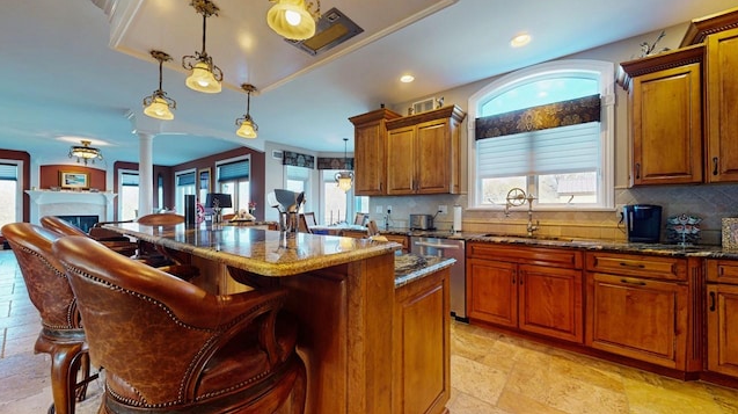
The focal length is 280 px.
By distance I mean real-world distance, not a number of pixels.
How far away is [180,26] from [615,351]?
434 centimetres

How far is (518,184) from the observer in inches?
129

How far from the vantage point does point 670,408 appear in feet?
5.62

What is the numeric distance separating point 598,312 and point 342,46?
3.15 m

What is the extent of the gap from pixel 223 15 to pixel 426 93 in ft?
8.04

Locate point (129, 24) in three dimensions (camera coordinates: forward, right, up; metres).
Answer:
(2.26, -1.90, 1.44)

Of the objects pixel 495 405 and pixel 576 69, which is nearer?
pixel 495 405

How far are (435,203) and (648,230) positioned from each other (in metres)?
2.03

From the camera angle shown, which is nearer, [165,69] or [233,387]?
[233,387]

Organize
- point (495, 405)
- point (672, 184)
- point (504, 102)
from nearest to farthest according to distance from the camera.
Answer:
point (495, 405) → point (672, 184) → point (504, 102)

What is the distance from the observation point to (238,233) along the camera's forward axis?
166 centimetres

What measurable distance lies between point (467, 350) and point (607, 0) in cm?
293

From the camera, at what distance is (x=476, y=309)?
2.84 meters

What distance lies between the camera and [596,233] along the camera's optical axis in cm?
273

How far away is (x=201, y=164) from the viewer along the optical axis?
8.65 m

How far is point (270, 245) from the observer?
1.12m

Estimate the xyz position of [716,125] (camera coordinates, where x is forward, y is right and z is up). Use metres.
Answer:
(2.03, 2.49, 0.58)

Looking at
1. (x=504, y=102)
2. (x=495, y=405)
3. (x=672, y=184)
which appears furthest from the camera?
(x=504, y=102)

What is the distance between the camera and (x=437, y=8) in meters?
2.12

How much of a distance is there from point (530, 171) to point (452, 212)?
986 mm

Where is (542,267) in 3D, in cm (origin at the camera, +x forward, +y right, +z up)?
(246, 151, -52)

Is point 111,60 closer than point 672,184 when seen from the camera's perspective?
No

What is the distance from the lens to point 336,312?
104cm
